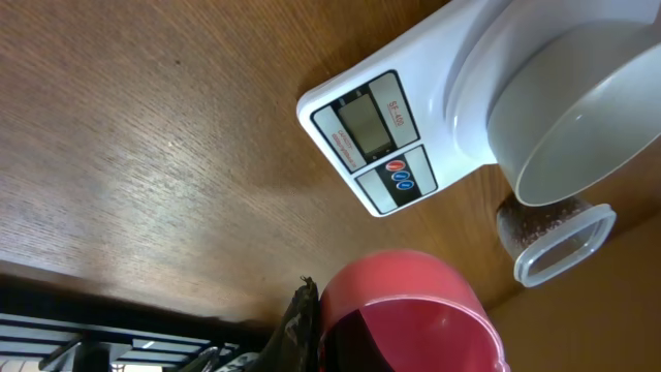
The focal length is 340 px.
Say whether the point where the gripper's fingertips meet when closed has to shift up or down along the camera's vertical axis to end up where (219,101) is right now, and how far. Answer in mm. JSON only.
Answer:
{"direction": "up", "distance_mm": 81}

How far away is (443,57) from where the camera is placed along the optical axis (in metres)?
0.190

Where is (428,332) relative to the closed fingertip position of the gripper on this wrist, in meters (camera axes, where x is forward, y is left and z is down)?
(0.004, -0.030, 0.010)

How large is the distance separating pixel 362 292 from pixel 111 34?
0.502 feet

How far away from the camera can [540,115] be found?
0.572 feet

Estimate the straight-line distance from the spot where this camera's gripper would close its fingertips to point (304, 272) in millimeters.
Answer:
270

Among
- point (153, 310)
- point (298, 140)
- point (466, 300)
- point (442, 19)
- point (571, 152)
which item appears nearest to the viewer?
point (466, 300)

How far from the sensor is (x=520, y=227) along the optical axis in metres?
0.392

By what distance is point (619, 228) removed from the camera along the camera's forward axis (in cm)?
75.1

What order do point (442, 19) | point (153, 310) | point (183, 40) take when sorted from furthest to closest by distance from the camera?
point (153, 310), point (442, 19), point (183, 40)

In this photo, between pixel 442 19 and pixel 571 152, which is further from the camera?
pixel 571 152

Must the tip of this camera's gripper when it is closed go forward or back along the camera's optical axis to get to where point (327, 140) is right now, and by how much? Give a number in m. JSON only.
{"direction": "forward", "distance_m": 0.120}

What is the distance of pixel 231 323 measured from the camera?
1.264 feet

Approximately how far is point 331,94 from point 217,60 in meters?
0.062

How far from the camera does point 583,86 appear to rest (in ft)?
0.519

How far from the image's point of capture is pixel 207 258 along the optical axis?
28.2 cm

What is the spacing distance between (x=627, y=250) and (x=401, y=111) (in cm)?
90.5

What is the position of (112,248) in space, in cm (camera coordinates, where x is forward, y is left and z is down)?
(23.5, 15.4, 4.4)

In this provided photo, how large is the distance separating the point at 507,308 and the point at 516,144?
811 mm

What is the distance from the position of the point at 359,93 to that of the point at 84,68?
0.444ft

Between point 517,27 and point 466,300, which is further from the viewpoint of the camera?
point 517,27

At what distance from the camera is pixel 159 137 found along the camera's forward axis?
18.8 cm

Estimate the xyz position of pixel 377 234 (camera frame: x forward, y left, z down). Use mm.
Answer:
(356, -50, 50)

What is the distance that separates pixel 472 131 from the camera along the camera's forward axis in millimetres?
227

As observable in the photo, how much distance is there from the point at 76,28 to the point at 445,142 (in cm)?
22.3

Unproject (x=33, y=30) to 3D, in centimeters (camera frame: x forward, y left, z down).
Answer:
(13.5, 12.1, -6.3)

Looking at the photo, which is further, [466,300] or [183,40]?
[183,40]
